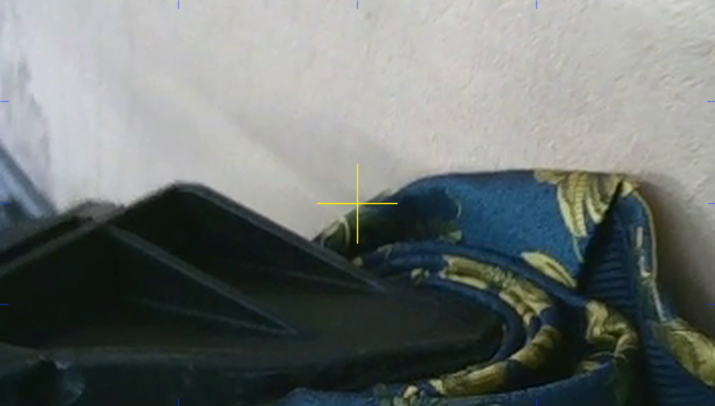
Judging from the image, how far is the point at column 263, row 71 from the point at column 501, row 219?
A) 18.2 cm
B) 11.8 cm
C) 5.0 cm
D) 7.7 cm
B
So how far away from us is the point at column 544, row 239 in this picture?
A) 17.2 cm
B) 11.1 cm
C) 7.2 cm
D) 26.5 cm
A
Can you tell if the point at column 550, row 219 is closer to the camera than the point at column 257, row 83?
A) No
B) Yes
B
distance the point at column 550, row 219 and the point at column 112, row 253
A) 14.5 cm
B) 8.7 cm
B
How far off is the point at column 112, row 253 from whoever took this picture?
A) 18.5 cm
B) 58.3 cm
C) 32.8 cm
A
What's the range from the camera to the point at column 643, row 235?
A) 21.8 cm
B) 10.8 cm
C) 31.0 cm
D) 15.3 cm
D
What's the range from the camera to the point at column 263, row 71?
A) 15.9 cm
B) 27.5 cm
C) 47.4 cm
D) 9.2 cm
B
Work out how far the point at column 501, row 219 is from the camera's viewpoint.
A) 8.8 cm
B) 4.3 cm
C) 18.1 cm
C
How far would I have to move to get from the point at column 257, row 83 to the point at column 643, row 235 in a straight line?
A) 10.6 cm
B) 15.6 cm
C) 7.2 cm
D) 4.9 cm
B
